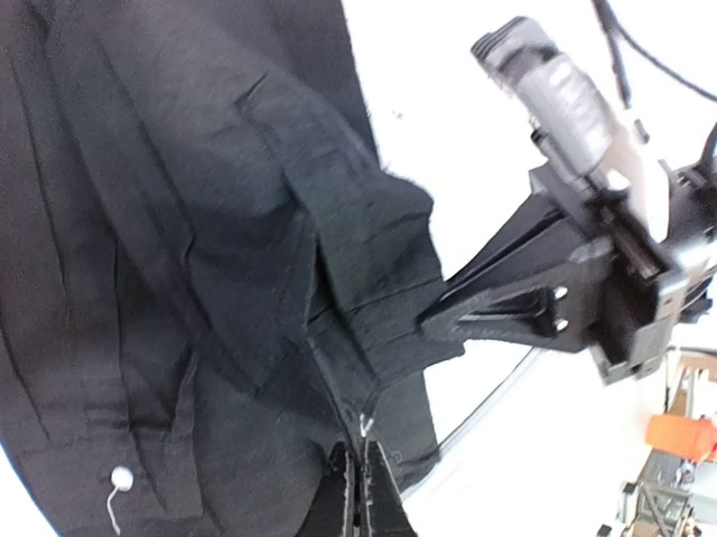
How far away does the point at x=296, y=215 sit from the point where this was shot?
Around 15.3 centimetres.
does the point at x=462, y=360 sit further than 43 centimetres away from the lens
Nope.
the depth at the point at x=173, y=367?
About 16.9 centimetres.
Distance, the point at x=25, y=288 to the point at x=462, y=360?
That's roughly 29.1 centimetres.
